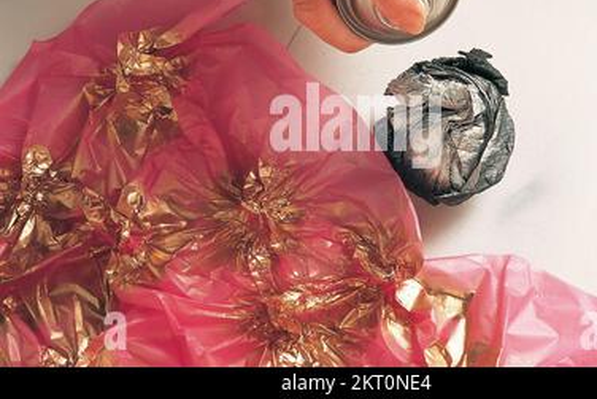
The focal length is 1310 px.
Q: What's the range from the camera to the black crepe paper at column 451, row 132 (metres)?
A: 0.684 meters
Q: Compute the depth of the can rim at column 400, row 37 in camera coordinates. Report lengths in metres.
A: 0.644 meters
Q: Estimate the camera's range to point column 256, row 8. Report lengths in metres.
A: 0.759 meters
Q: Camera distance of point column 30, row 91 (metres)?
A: 0.707 meters
